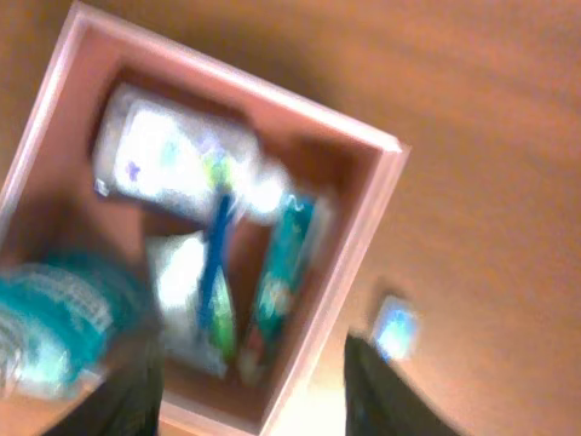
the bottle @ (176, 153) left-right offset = Left: 0.042m.
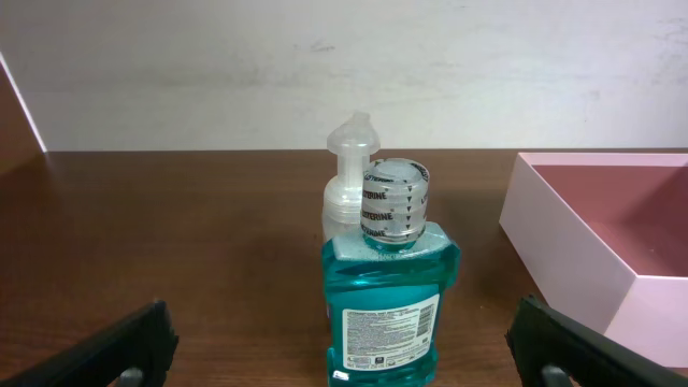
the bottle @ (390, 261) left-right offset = Right: 0.023m.
